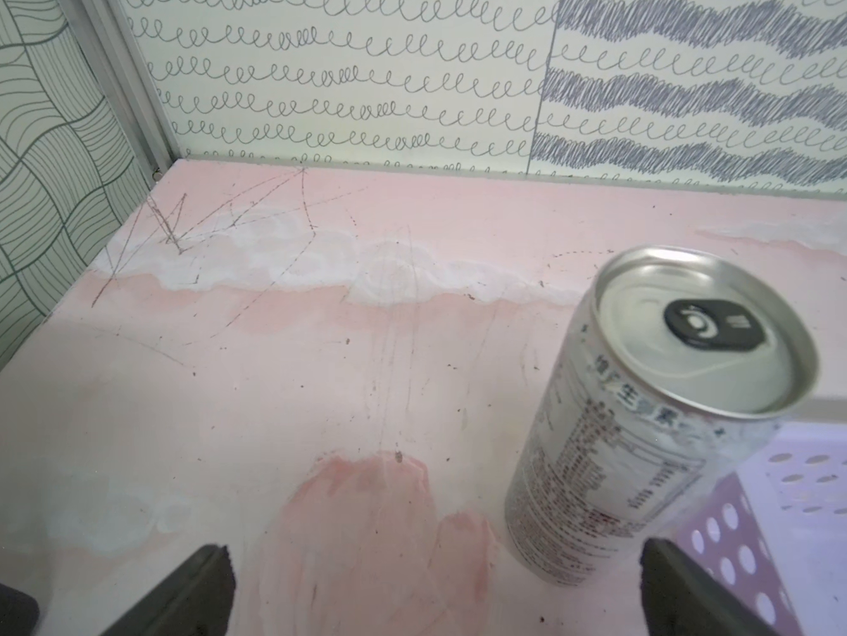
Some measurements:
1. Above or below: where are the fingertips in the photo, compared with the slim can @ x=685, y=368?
Below.
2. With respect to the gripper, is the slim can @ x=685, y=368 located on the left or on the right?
Right.
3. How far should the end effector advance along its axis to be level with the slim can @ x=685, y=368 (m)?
Around 0.024 m.
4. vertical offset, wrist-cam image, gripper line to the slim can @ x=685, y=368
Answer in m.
Up by 0.034 m.
